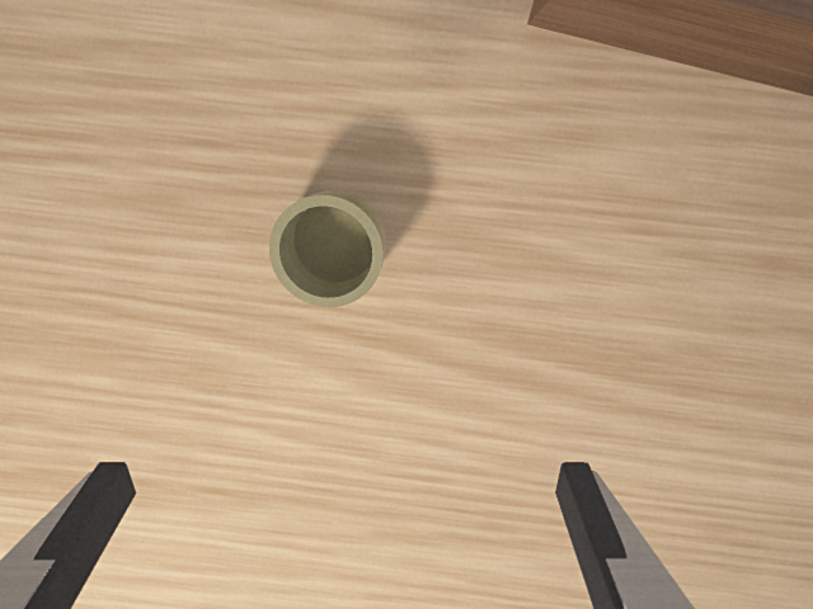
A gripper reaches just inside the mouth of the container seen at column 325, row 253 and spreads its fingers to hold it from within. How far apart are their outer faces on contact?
2.6 cm.
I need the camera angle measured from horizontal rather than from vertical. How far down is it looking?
71°.
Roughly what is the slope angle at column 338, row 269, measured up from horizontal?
0°.
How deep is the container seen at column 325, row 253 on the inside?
1.5 cm.
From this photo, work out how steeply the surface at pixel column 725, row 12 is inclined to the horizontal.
90°.
